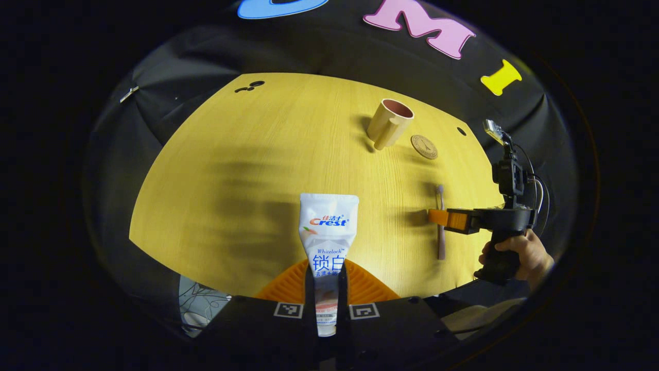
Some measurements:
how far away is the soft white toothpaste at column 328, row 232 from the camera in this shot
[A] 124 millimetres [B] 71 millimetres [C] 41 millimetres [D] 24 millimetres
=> A
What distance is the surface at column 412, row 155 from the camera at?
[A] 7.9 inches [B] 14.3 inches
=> B
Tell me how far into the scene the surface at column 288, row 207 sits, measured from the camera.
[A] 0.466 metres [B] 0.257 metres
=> B
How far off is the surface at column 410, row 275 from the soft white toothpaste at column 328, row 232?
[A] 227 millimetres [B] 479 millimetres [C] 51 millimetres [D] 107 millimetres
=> A
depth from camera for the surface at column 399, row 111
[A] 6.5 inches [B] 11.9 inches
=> B
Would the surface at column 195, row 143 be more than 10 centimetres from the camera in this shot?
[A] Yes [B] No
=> A
